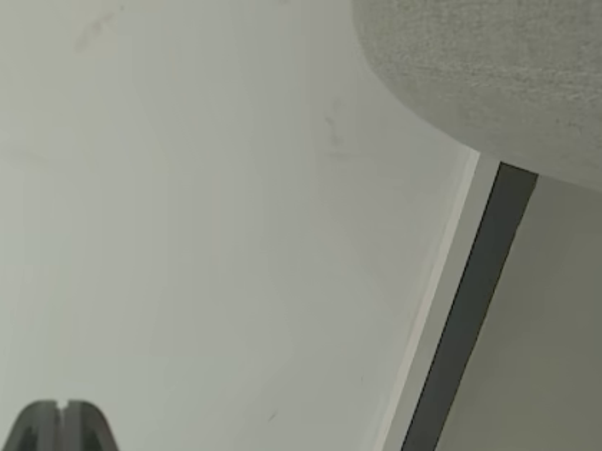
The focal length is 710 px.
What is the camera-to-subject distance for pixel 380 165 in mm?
721

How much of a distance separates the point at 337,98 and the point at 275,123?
0.058 m

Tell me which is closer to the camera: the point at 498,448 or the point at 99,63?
the point at 99,63

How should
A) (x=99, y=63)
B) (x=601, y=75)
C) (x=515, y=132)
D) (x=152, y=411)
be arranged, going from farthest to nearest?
(x=152, y=411) > (x=99, y=63) > (x=515, y=132) > (x=601, y=75)

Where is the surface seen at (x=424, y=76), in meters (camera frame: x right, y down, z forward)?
(0.050, -0.064, 0.361)

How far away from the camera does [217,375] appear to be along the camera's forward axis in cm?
71.9

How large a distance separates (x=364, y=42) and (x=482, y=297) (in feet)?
1.460

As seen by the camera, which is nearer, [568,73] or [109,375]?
[568,73]

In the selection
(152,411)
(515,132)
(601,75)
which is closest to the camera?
(601,75)

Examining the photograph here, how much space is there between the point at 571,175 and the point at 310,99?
0.364 meters

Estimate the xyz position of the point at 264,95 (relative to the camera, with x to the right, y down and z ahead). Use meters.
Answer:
(-0.036, -0.112, 0.661)

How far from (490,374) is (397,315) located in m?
0.112

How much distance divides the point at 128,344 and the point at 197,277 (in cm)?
9.4

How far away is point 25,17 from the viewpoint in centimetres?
56.8

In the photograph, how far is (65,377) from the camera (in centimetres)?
65.7

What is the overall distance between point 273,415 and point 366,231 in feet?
0.691

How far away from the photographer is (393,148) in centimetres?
72.1

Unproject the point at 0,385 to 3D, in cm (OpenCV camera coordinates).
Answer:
(-28.7, 15.0, 63.3)

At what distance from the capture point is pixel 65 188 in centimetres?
61.2

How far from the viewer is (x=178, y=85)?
0.630 meters

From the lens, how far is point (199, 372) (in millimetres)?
711

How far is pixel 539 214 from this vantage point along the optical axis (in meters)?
0.769
